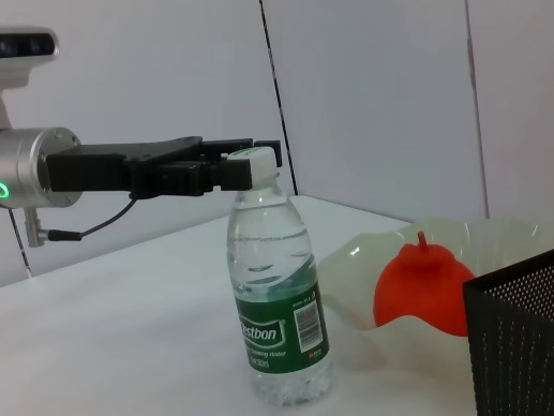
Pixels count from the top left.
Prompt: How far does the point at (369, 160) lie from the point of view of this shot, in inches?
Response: About 32.4 in.

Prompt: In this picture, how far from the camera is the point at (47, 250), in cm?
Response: Around 88.0 cm.

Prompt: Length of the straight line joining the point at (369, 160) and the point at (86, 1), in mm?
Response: The distance is about 413 mm.

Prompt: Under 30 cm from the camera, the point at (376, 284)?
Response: No

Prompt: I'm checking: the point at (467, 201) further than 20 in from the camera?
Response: Yes

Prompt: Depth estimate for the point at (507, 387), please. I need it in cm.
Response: I'd say 32.1 cm.

